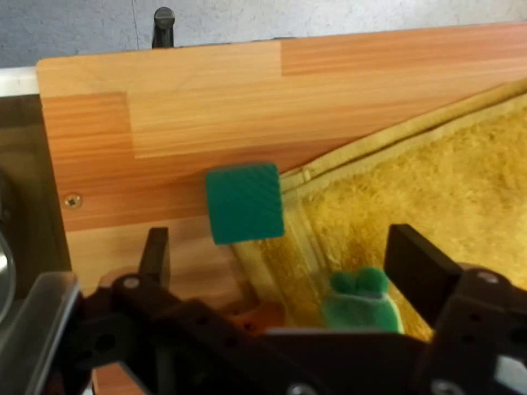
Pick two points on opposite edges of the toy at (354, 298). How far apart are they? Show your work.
Actual span ~ 2.9 cm
Opposite edges: (326, 297), (392, 300)
Apparent span = sqrt((392 - 326)**2 + (300 - 297)**2) = 66 px
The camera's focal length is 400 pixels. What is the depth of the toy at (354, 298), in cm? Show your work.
Depth = focal length * actual span / apparent span = 400 * 2.9 / 66 = 17.6 cm
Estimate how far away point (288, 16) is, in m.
0.728
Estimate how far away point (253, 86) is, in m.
0.181
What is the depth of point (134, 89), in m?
0.175
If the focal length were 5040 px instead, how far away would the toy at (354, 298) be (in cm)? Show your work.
Depth = focal length * actual span / apparent span = 5040 * 2.9 / 66 = 221.5 cm
